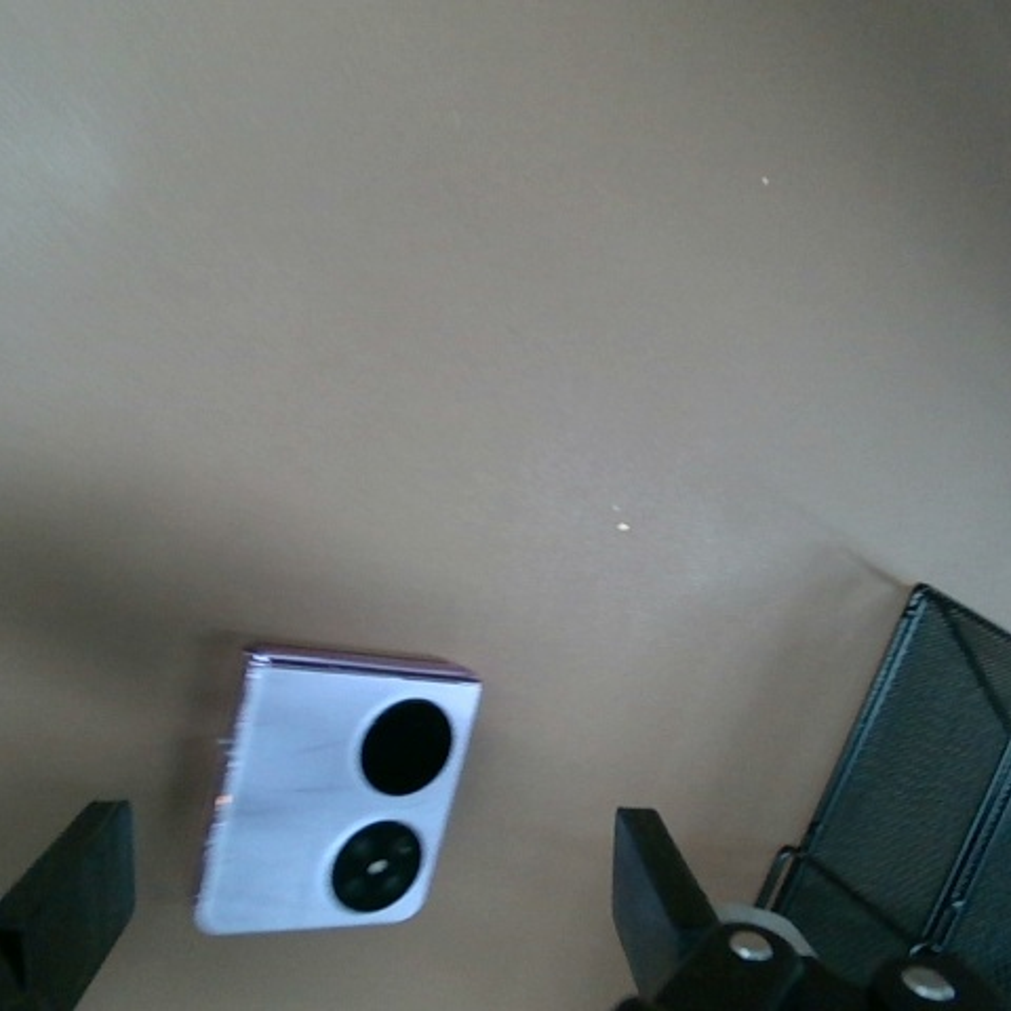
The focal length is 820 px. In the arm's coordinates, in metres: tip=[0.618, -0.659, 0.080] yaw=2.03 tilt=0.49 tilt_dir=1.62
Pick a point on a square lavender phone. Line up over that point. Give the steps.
Square lavender phone: pixel (348, 742)
Spot straight below the gripper: (282, 685)
Offset right in the image ≈ 0.018 m
Offset up in the image ≈ -0.022 m
Image right, in the arm's axes = (cos(yaw), sin(yaw)) = (cos(2.03), sin(2.03)) = (-0.443, 0.896)
Image up, in the arm's axes = (-sin(yaw), cos(yaw)) = (-0.896, -0.443)
Move = offset right × image right + offset up × image up = 0.018 × (-0.443, 0.896) + (-0.022) × (-0.896, -0.443) = (0.012, 0.026) m
Goal = tip + move = (0.618, -0.659) + (0.012, 0.026) = (0.630, -0.633) m
Distance to move = √(0.012² + 0.026²) = 0.029 m
Already lined up (within 0.02 m)? 0.029 ≥ 0.02, so no
